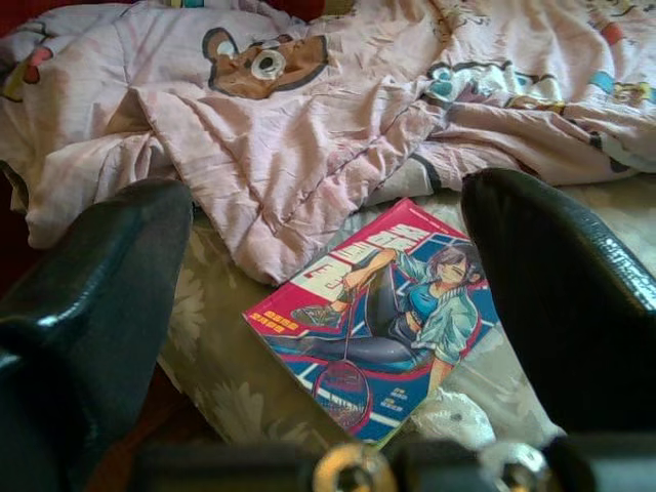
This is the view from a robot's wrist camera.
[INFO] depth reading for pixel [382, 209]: 37.2 centimeters
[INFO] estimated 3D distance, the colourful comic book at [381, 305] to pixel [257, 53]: 41.0 centimeters
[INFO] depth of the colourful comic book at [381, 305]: 29.8 centimeters
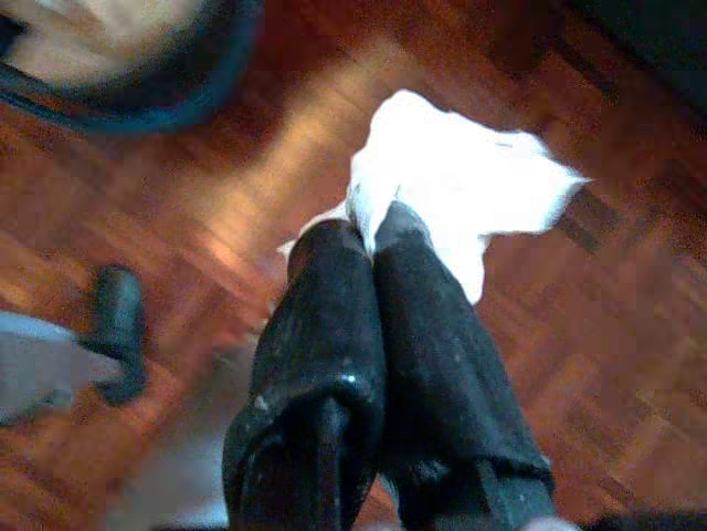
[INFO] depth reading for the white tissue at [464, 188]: 10.8 centimeters
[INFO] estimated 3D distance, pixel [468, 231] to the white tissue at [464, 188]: 1.1 centimeters
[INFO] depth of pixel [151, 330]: 61.5 centimeters
